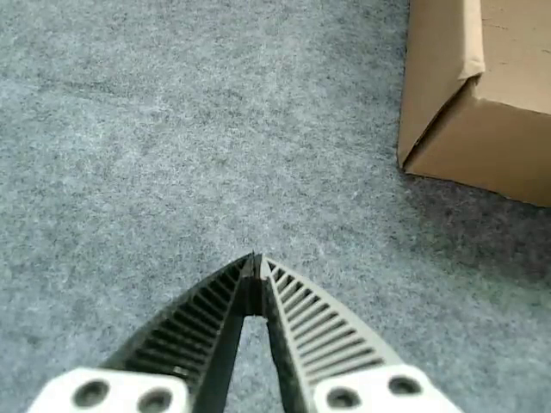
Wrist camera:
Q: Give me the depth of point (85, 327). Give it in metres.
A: approx. 0.147m
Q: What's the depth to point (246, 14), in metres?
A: approx. 0.210m
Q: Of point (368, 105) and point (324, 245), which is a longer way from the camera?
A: point (368, 105)
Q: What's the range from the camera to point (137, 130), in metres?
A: approx. 0.180m
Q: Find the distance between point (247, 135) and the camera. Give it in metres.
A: approx. 0.182m
